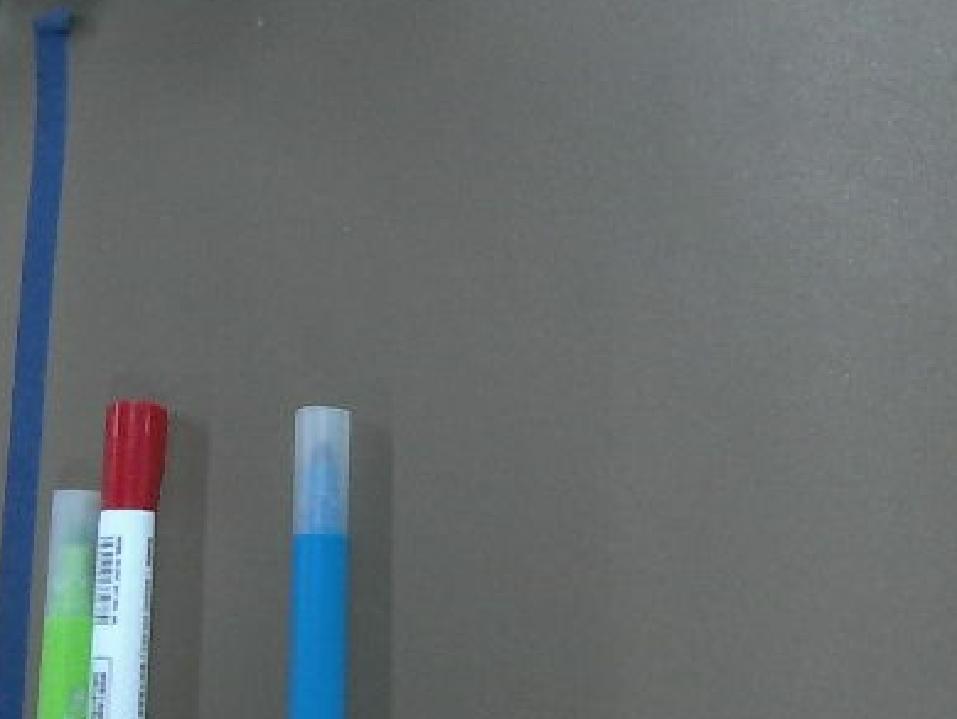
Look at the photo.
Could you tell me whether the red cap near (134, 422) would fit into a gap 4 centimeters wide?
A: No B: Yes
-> B
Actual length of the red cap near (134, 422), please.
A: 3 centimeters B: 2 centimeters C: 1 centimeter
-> A
